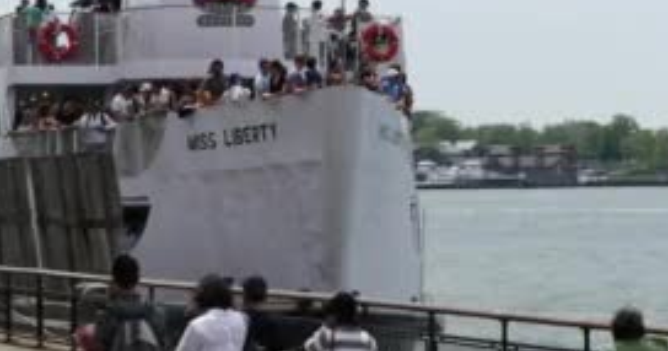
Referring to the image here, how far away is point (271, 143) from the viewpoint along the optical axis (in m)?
32.3

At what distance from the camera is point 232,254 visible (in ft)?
107

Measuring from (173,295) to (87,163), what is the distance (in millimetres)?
4033

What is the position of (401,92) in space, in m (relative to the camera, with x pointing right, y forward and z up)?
(1.01, 33.99, 1.25)

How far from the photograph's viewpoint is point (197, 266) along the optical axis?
110ft

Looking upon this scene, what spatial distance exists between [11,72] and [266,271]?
829 centimetres

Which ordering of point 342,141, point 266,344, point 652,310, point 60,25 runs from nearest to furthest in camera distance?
point 266,344 → point 342,141 → point 60,25 → point 652,310

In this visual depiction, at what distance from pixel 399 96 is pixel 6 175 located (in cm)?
687

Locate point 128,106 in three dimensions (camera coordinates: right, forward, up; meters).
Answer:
(-3.21, 35.81, 1.08)

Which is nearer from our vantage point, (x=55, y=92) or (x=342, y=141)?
(x=342, y=141)

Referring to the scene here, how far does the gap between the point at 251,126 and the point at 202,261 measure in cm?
225

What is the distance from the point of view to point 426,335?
18321 mm

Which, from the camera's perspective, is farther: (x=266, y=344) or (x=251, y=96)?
(x=251, y=96)

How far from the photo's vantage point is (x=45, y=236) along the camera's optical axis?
34.4m

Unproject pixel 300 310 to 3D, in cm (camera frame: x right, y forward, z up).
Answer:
(-28, 1974, -117)

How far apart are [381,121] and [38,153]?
7.38 m

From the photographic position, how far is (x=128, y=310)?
12.5 metres

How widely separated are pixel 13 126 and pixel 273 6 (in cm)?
484

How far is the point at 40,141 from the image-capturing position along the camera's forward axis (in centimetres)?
3739

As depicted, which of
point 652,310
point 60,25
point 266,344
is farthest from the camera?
point 652,310

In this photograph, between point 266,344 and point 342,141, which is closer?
point 266,344

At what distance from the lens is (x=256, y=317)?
13.6m

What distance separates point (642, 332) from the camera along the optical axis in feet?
36.7
